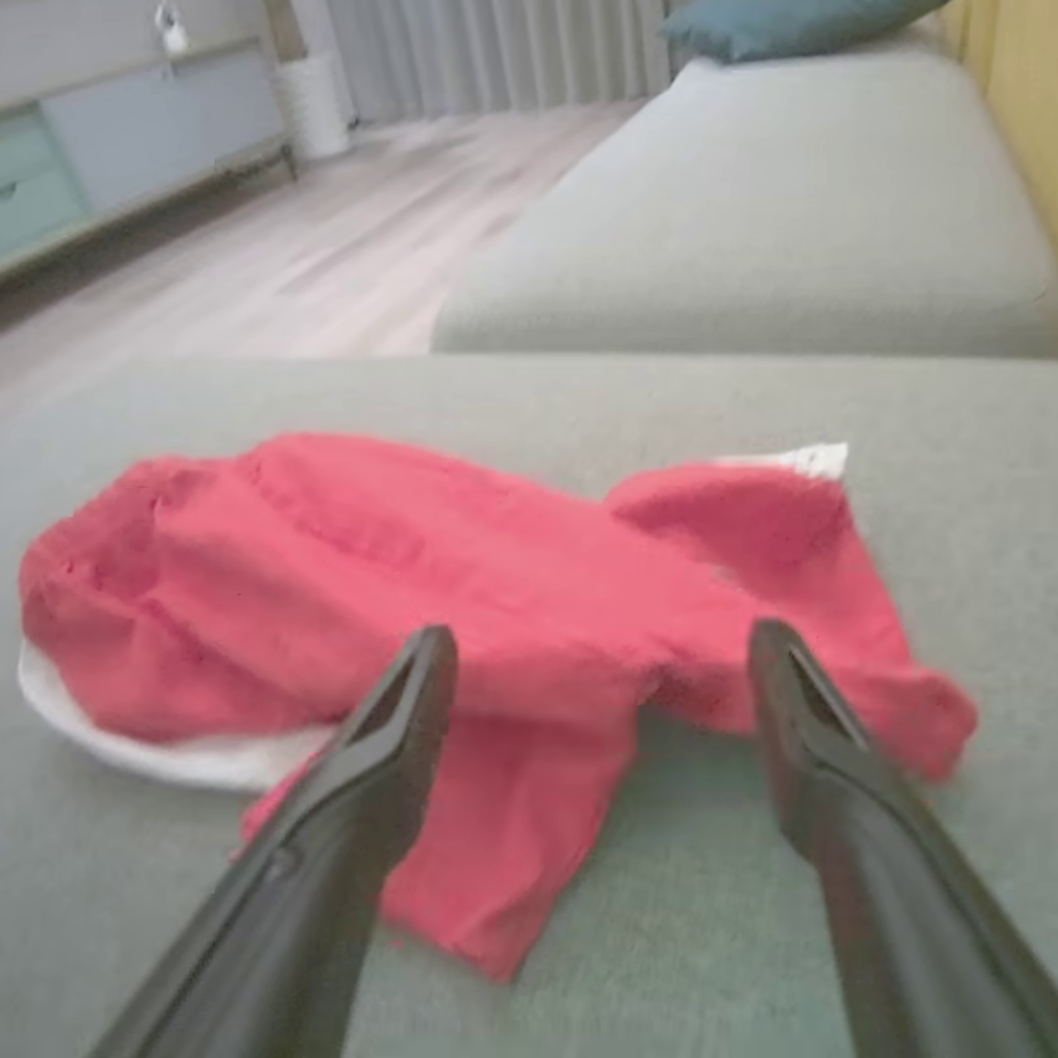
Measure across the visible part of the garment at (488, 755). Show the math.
Real size ~ 13.8 cm
Endpoints: (474, 963), (509, 476)
Size in pixels = sqrt((509 - 474)**2 + (963 - 476)**2) = 488 px
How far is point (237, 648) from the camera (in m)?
0.225
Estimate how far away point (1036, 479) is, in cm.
29.1
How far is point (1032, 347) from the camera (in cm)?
53.9
